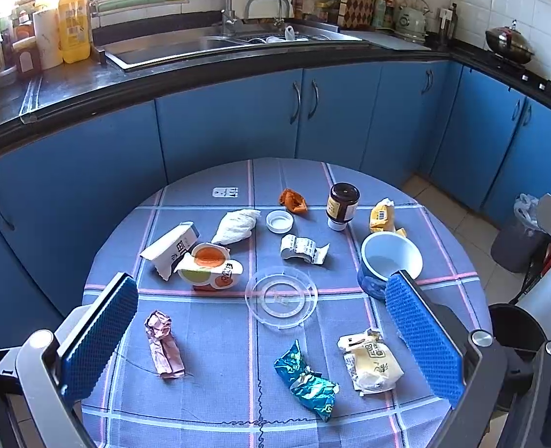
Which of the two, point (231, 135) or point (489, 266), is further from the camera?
point (489, 266)

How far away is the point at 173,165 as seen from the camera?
585mm

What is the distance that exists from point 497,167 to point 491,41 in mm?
691

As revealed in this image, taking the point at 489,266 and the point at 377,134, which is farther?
the point at 489,266

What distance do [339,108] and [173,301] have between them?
2.346ft

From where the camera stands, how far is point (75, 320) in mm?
75

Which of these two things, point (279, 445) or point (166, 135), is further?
point (166, 135)

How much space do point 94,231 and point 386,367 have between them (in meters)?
0.561

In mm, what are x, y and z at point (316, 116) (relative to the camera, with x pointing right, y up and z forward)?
(113, 291, 779)

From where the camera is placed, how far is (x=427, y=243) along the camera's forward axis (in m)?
0.452

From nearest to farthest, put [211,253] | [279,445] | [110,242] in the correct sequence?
[279,445]
[211,253]
[110,242]

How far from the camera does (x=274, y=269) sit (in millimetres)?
406

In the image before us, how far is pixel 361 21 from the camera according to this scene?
1.171 meters

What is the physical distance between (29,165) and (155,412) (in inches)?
16.65

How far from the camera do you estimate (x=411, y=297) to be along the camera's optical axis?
96 mm

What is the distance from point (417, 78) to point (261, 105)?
0.774 m

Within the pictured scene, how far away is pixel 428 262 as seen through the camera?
16.71 inches

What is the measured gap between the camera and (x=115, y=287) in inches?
3.59

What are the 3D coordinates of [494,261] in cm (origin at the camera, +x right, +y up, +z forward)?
(109.8, -21.5, 121.7)

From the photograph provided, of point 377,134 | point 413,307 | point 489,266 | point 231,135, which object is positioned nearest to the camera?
point 413,307

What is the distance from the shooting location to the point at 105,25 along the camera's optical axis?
2.258 ft

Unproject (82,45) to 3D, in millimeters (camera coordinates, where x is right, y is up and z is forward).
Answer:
(-495, 449, 557)

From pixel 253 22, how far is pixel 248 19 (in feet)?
0.091
